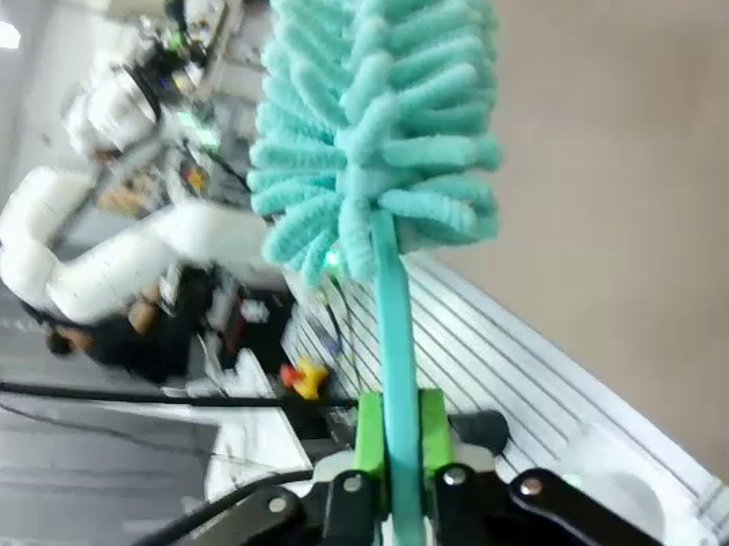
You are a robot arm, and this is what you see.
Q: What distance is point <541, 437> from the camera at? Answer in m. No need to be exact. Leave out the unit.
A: 0.51
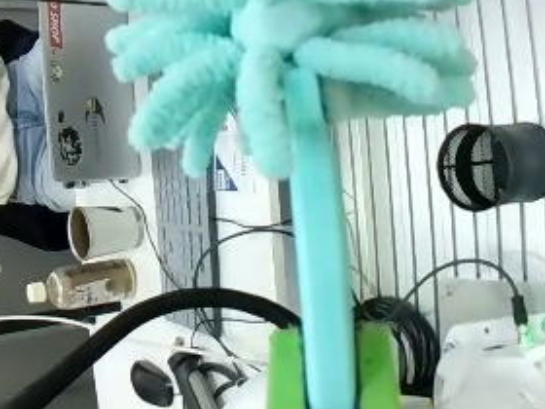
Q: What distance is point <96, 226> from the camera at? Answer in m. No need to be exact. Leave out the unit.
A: 1.00
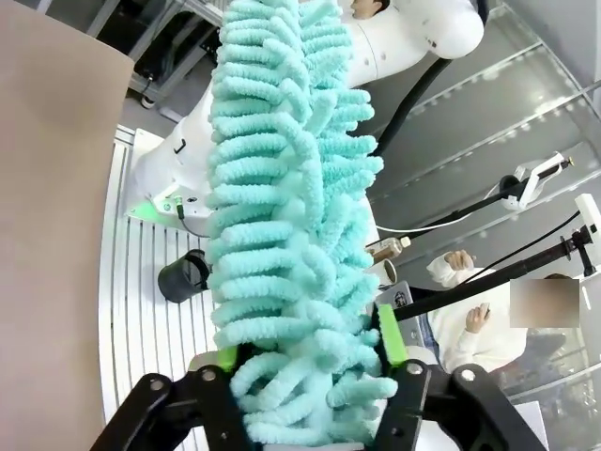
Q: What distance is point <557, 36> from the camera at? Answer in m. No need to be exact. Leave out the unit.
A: 1.76
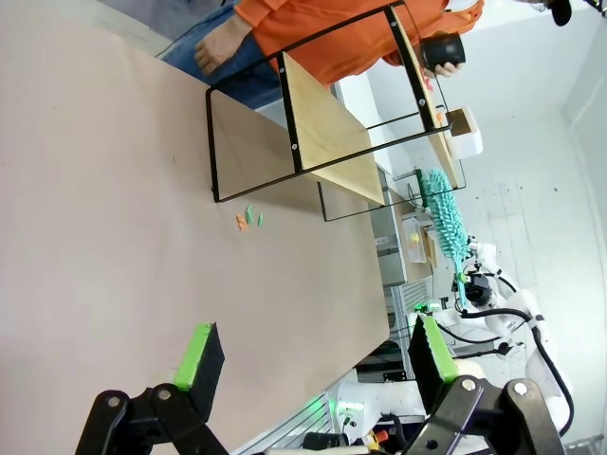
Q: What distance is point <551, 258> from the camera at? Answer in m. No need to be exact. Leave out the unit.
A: 2.41
